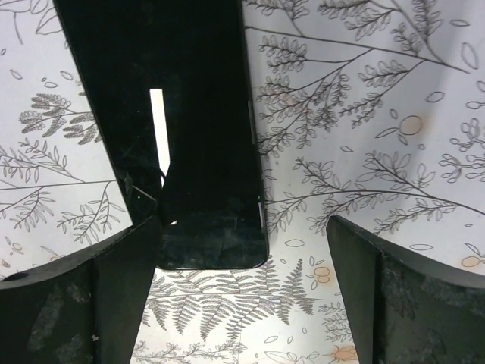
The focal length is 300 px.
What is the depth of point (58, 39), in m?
0.124
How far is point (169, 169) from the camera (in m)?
0.142
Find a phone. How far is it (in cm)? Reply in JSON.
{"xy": [133, 47], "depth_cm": 11.6}
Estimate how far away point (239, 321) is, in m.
0.206
